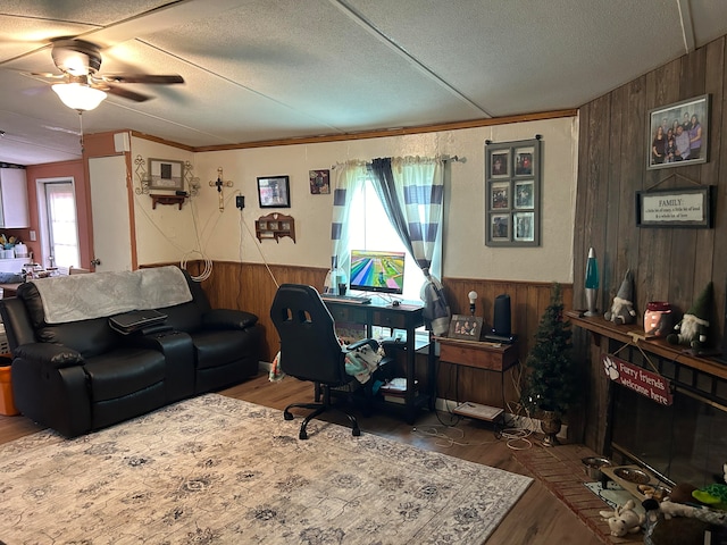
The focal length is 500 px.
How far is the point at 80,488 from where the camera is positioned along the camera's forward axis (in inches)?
111

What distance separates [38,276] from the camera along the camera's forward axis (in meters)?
5.93

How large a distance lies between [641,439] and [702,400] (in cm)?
60

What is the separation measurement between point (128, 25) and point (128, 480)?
2.44m

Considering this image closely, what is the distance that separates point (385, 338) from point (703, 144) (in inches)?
101

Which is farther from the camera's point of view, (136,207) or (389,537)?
(136,207)

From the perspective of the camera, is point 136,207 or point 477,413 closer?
point 477,413

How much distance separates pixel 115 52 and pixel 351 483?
2.76 metres

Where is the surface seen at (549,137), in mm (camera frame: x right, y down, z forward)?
(1251, -907, 3398)

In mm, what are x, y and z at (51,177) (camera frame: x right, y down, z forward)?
(-4235, -1288, 6852)

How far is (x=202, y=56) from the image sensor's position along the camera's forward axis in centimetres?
281

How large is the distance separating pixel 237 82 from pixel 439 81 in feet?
4.20

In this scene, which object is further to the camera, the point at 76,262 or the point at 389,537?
the point at 76,262

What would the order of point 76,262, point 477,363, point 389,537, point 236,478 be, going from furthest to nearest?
point 76,262, point 477,363, point 236,478, point 389,537

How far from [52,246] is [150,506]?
578 centimetres

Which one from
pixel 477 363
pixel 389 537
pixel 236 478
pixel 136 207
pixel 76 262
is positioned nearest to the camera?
pixel 389 537

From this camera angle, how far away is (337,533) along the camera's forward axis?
2.41m

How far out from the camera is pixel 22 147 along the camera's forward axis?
232 inches

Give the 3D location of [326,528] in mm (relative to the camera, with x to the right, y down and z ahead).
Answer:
(-179, 1240, 2441)

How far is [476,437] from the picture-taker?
3.48 metres

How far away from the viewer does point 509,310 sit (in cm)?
352

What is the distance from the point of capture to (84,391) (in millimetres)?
3420

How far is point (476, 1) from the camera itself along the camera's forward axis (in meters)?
2.00
